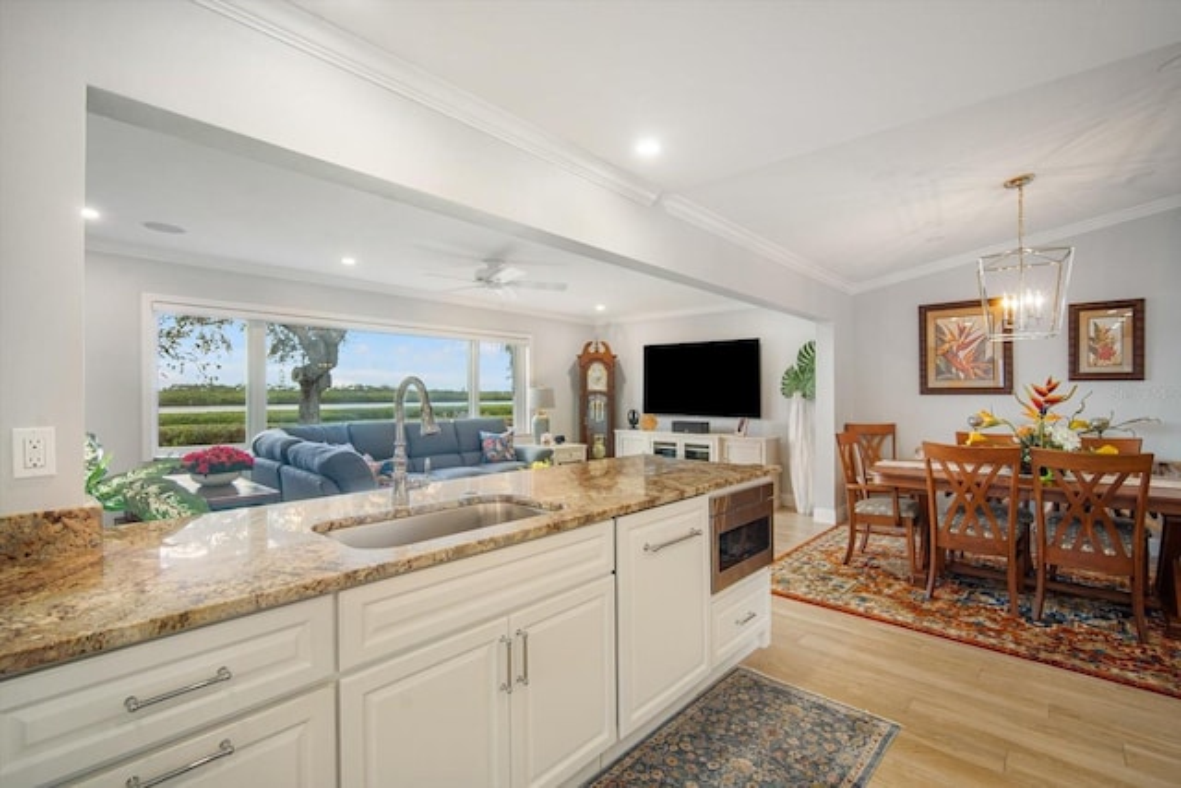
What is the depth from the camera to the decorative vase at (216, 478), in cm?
365.8
